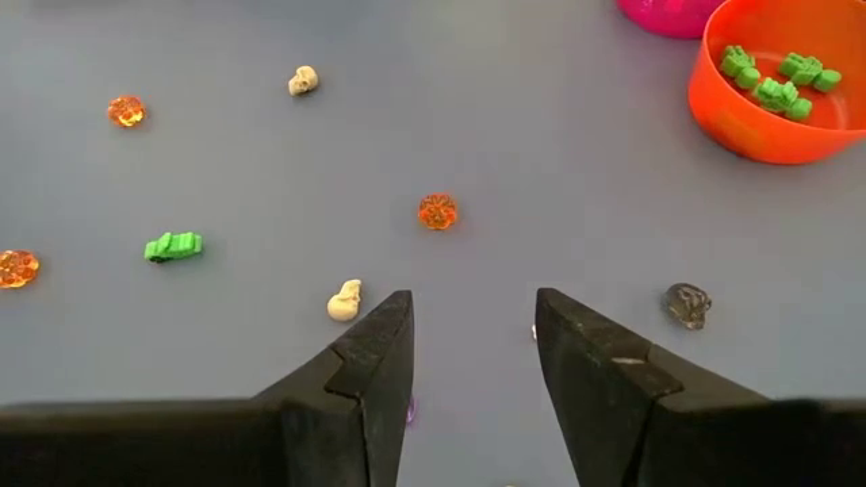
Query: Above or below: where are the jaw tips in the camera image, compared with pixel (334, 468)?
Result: above
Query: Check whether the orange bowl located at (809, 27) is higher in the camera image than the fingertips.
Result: yes
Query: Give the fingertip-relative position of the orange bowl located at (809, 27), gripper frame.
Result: 0.238 m to the right, 0.086 m up, 0.223 m forward
